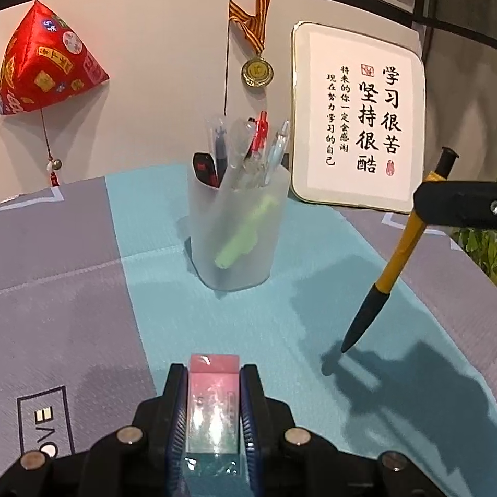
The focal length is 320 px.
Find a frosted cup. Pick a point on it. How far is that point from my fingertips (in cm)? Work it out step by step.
Where the fingertips would meet: at (217, 377), depth ≈ 13.1 cm
Frosted cup: at (234, 225), depth ≈ 21.7 cm
Forward = object depth − fingertip depth = 21.7 − 13.1 = 8.6 cm
Right of the fingertips ≈ 1.2 cm
Down from the fingertips ≈ -8.2 cm
Straight-line distance = √(forward² + right² + down²) = √(8.6² + 1.2² + (-8.2)²) = 11.9 cm
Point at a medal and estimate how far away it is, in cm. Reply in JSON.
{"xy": [257, 74], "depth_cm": 52.3}
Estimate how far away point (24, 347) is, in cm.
21.4
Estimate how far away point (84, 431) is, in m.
0.18
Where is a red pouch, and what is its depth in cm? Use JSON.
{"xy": [46, 67], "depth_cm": 31.0}
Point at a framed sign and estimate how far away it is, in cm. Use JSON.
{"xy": [359, 88], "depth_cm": 30.9}
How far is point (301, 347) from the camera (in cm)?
22.9
